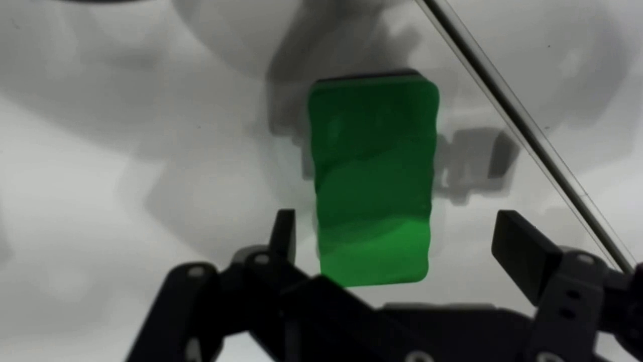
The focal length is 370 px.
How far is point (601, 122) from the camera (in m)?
0.179
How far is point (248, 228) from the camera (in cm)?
19.6
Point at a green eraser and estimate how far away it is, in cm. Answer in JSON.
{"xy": [371, 112], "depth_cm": 14.7}
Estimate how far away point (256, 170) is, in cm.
18.3
